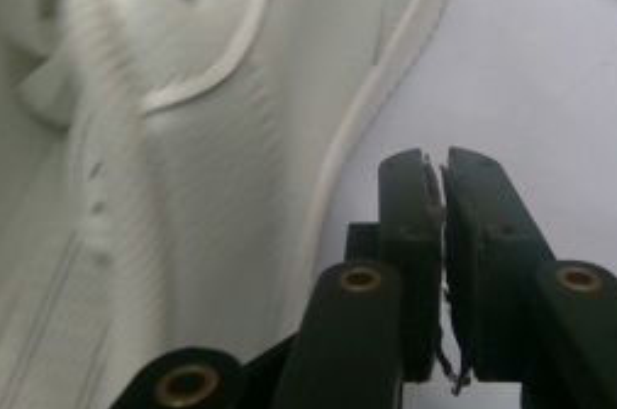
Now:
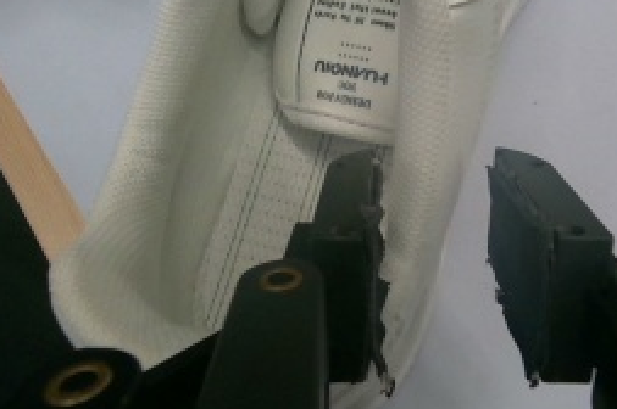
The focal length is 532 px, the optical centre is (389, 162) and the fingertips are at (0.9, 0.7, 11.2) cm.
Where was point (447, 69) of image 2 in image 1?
[164, 200]
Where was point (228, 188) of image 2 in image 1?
[2, 332]
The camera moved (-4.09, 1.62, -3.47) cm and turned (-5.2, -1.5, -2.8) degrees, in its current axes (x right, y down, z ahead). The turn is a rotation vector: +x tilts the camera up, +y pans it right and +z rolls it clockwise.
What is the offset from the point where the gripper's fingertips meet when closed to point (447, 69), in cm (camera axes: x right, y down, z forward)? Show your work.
In image 1: (164, 200)
Lens distortion: small
Corrected for the turn = (164, 200) rotated by (5.2, 1.5, 2.8) degrees = (180, 141)
Shift in x = 180 - 447 = -267 px
Pixels from centre = 180 - 389 = -209 px
Depth = (focal length * move right - pixels from centre * move ahead) / shift = (532 * (-4.09) - (-209) * (-3.47)) / (-267) = (-2175.88 - 725.23) / (-267) = -2901.11 / (-267) = 10.9 cm
Right of the camera = (x - centre x) * depth / focal length = (447 - 389) * 10.9 / 532 = 1.2 cm
Down from the camera = (y - centre y) * depth / focal length = (69 - 162) * 10.9 / 532 = -1.9 cm
From the fingertips = (right, down, depth) - fingertips = (1.2, -1.9, 10.9) - (0.9, 0.7, 11.2) = (0.3, -2.6, -0.3) cm
Would the fingertips close on that exact spot? no
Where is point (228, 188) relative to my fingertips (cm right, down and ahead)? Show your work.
In image 1: (2, 332)
Lens distortion: small
Corrected for the turn = (2, 332) rotated by (5.2, 1.5, 2.8) degrees = (25, 260)
Shift in x = 25 - 228 = -203 px
Pixels from centre = 25 - 389 = -364 px
Depth = (focal length * move right - pixels from centre * move ahead) / shift = (532 * (-4.09) - (-364) * (-3.47)) / (-203) = (-2175.88 - 1263.08) / (-203) = -3438.96 / (-203) = 16.9 cm
Right of the camera = (x - centre x) * depth / focal length = (228 - 389) * 16.9 / 532 = -5.1 cm
Down from the camera = (y - centre y) * depth / focal length = (188 - 162) * 16.9 / 532 = 0.8 cm
From the fingertips = (right, down, depth) - fingertips = (-5.1, 0.8, 16.9) - (0.9, 0.7, 11.2) = (-6.0, 0.1, 5.7) cm
Would the fingertips close on that exact spot? no
